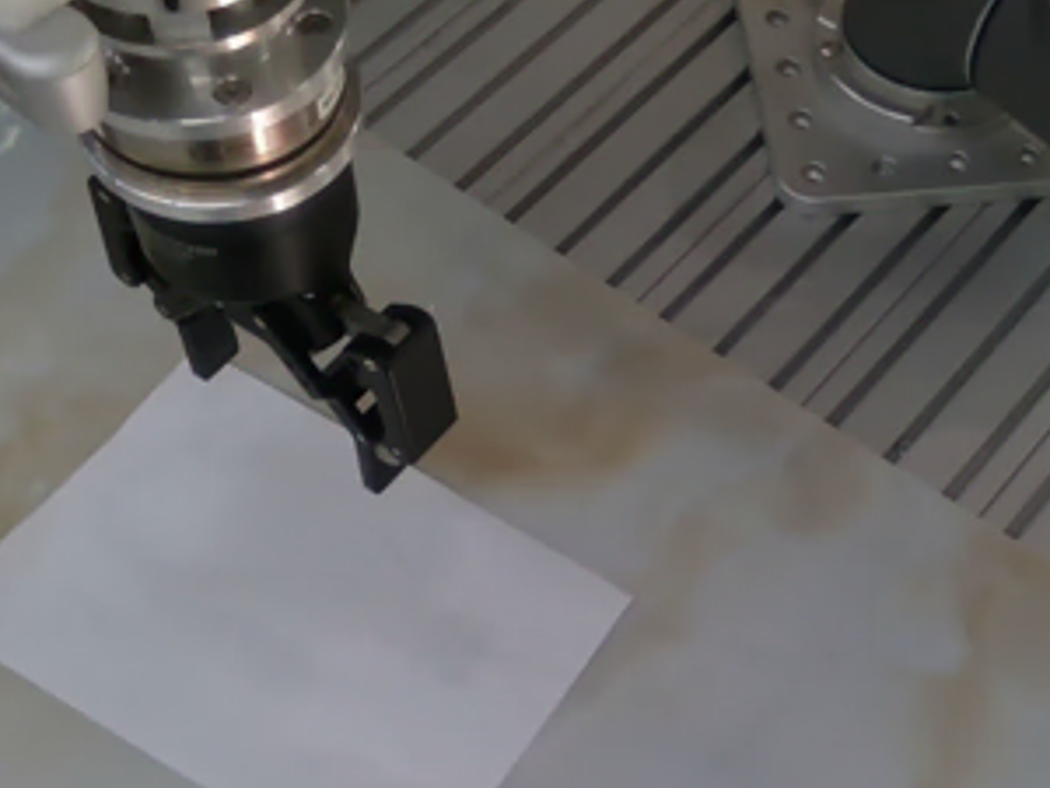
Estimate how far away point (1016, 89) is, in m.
0.913
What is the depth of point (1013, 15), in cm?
89.5
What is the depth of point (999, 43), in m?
0.906
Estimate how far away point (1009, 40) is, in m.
0.900
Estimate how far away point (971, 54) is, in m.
0.926
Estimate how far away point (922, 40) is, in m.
0.957
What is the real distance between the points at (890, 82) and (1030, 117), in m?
0.112
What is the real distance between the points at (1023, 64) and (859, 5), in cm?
13.0
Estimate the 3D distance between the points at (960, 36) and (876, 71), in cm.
8.4
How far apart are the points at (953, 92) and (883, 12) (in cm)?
6.9
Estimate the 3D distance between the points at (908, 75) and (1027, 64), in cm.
10.4
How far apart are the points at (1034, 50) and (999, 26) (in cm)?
2.7
